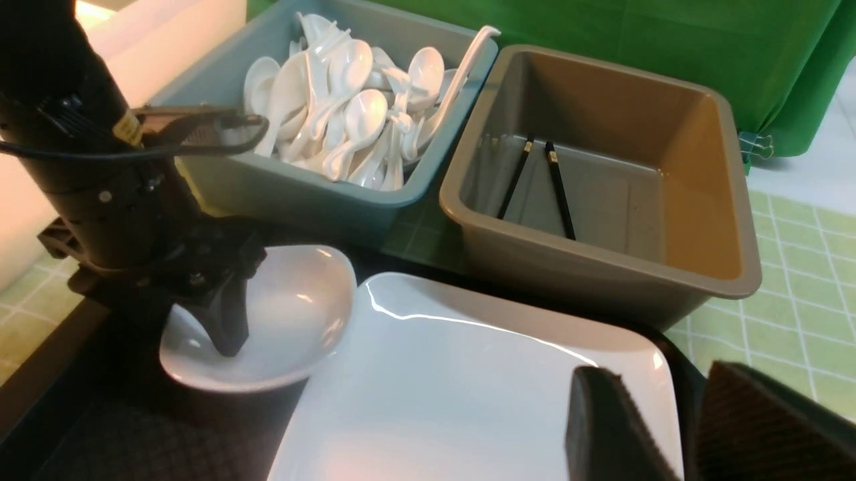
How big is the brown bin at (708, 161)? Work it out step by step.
Actual size ~ 23.2 cm
Opposite edges: (458, 143), (753, 229)
Size in pixels = sqrt((753 - 458)**2 + (229 - 143)**2) = 307 px
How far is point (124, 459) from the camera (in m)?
0.361
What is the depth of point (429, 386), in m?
0.423
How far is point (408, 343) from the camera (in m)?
0.446
